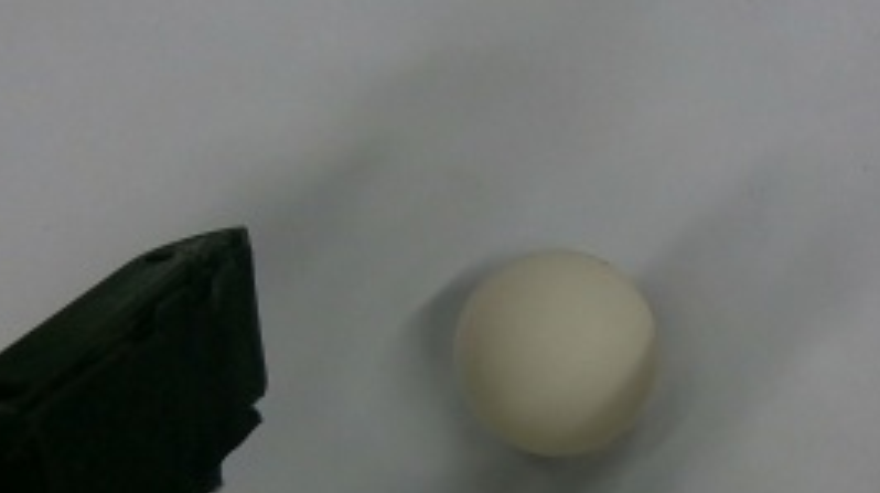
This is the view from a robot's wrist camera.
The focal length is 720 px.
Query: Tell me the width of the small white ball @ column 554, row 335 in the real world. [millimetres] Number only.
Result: 36
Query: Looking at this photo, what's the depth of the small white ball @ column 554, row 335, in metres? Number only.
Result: 0.127
